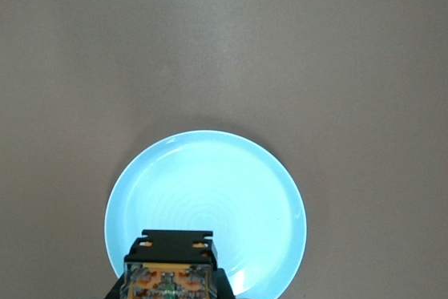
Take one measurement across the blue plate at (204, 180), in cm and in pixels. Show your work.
Real size ~ 18.2 cm
Edges: (111, 191), (305, 231)
Apparent size = sqrt((305 - 111)**2 + (231 - 191)**2) = 198 px
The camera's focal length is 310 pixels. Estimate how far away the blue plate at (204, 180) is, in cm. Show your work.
Depth = focal length * real size / apparent size = 310 * 18.2 / 198 = 28.5 cm
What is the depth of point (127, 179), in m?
0.288
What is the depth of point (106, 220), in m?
0.285
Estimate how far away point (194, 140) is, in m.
0.286
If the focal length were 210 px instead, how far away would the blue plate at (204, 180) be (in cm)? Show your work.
Depth = focal length * real size / apparent size = 210 * 18.2 / 198 = 19.3 cm
